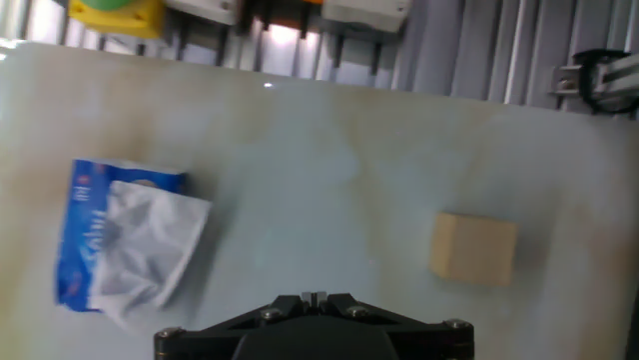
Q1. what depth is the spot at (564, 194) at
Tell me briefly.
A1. Depth: 478 mm.

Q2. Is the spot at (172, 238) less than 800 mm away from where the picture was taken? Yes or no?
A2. Yes

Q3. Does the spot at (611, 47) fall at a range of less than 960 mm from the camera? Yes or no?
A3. Yes

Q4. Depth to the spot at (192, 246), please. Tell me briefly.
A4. Looks like 434 mm.

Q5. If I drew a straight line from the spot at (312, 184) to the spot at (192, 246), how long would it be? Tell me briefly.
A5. Just about 132 mm.

